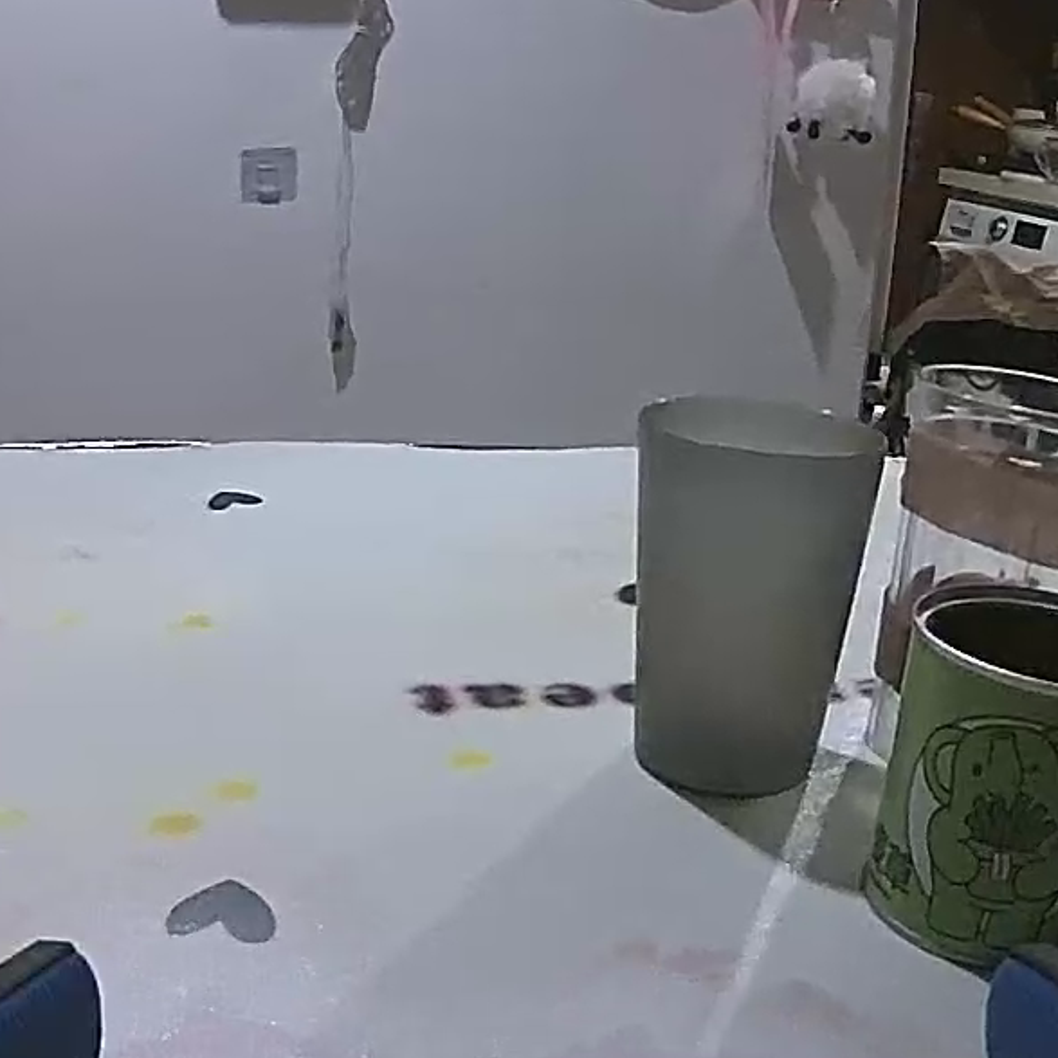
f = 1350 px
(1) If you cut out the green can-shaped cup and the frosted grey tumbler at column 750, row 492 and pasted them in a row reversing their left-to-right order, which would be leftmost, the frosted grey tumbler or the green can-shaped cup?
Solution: the green can-shaped cup
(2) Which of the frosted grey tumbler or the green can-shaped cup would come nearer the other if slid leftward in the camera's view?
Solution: the green can-shaped cup
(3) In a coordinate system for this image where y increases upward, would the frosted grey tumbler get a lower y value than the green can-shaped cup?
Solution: no
